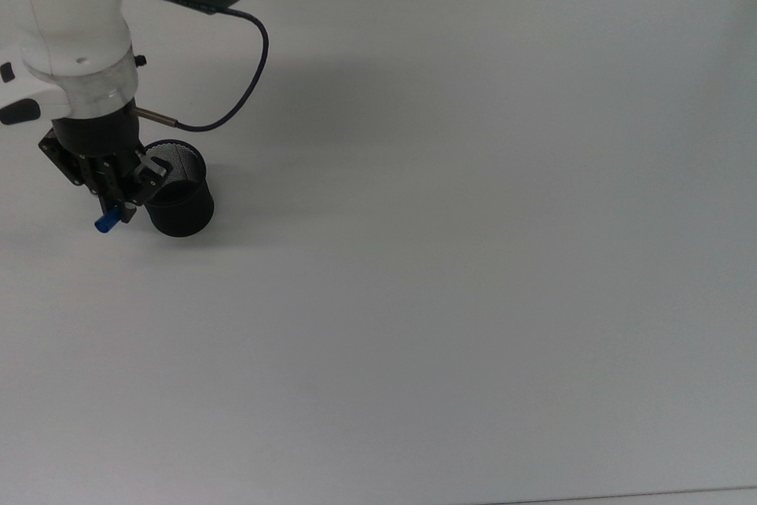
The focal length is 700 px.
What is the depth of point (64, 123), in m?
0.61
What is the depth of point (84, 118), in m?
0.61
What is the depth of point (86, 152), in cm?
63.1
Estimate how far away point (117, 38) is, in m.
0.56
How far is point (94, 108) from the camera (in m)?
0.58
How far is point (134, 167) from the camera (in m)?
0.67
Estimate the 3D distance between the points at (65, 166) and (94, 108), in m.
0.15
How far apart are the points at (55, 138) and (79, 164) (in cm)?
3.8
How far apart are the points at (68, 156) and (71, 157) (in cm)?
0.3
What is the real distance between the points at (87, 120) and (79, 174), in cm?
12.5
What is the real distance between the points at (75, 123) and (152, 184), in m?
0.10
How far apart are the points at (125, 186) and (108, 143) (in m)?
0.10
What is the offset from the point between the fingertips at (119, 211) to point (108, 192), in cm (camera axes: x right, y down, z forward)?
-0.4, -2.0, -2.2
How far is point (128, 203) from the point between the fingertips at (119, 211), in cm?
3.9
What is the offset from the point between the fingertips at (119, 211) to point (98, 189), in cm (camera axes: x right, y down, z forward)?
-0.7, -2.3, -4.2
